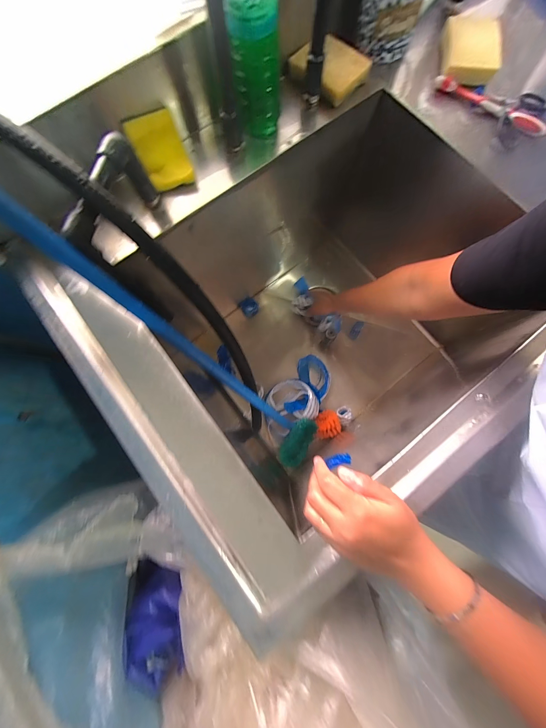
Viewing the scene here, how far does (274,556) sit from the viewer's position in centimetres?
28.9

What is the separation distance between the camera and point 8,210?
0.789 ft

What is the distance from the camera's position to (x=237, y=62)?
322mm

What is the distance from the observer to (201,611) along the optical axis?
1.041 feet

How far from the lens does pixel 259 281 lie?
0.771 m

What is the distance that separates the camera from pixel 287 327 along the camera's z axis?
723 mm

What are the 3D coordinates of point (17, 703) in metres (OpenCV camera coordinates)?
(-0.224, 0.299, 0.232)

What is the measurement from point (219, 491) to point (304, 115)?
1.847 feet

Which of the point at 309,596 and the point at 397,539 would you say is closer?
the point at 397,539

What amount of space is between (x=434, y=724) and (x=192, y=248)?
2.276ft

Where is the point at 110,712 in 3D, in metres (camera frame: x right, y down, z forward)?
(-0.179, 0.384, 0.290)

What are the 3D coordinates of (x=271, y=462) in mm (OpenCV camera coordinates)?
(-3, 227, 605)

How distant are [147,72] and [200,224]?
17.0 cm

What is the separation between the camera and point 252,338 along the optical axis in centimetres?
71.2

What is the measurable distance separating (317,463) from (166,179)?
43.1 centimetres

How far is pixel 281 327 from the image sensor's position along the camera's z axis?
0.723m

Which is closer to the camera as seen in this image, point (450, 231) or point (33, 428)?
point (33, 428)

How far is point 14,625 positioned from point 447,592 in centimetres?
41.1

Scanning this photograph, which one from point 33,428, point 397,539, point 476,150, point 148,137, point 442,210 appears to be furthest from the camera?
point 442,210

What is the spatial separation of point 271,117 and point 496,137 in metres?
0.499

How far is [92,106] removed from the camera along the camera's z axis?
320 millimetres

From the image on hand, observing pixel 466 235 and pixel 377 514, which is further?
pixel 466 235

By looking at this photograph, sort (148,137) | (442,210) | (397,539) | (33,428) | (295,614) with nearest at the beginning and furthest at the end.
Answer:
1. (397,539)
2. (295,614)
3. (148,137)
4. (33,428)
5. (442,210)
